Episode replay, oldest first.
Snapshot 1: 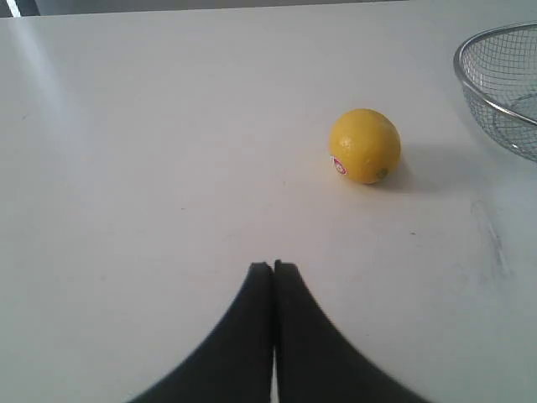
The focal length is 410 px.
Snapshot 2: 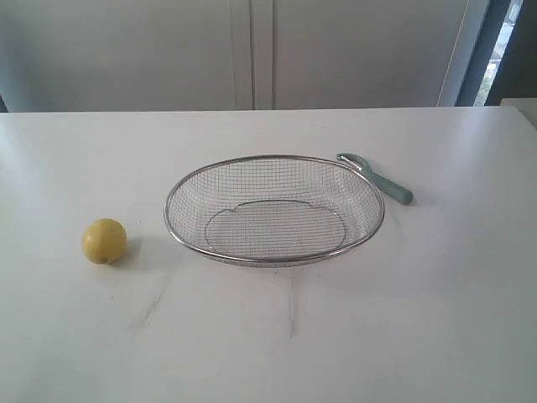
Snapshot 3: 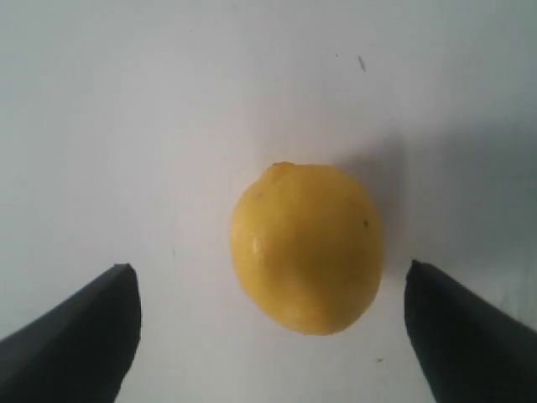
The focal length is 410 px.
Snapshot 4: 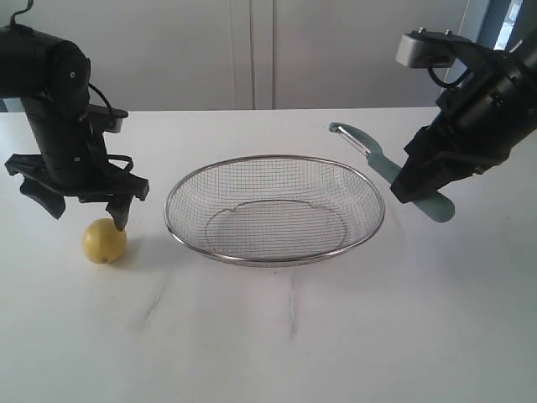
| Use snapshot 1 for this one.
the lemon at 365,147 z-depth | 30.8 cm |
